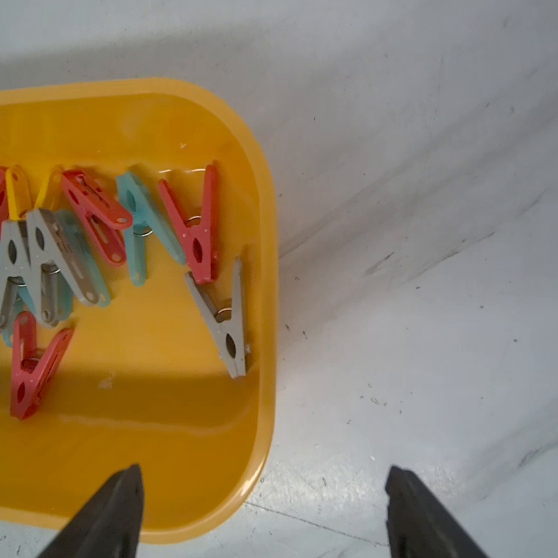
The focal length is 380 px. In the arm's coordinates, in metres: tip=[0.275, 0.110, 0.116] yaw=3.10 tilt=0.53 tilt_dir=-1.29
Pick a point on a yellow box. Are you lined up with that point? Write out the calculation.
Yellow box: at (144, 400)
Spot straight below the gripper: (306, 388)
Offset right in the picture: about -0.091 m
Offset up in the picture: about -0.011 m
Picture right, in the arm's axes = (cos(yaw), sin(yaw)) = (cos(3.10), sin(3.10)) = (-0.999, 0.042)
Picture up, in the arm's axes = (-sin(yaw), cos(yaw)) = (-0.042, -0.999)
Move = offset right * picture right + offset up * picture up = -0.091 * (-0.999, 0.042) + (-0.011) * (-0.042, -0.999) = (0.091, 0.007) m
New position = tip + move = (0.275, 0.110) + (0.091, 0.007) = (0.366, 0.117) m
Distance to move = sqrt(0.091^2 + 0.007^2) = 0.091 m
Lined up (within 0.02 m)? 0.091 >= 0.02, so no
